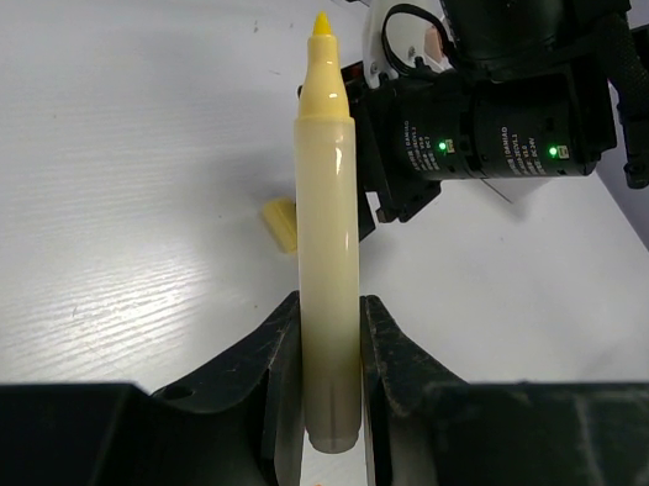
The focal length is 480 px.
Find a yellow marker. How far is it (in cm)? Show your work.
Location: (326, 206)
Edges: (298, 234), (358, 232)
Size in pixels = √((358 - 298)² + (234 - 232)²) = 60 px
Real size ≈ 1.4 cm
Distance = focal length × real size / size in pixels = 480 × 1.4 / 60 = 11.2 cm
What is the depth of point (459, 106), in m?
0.248
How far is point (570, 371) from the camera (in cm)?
44.6
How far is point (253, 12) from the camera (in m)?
0.447
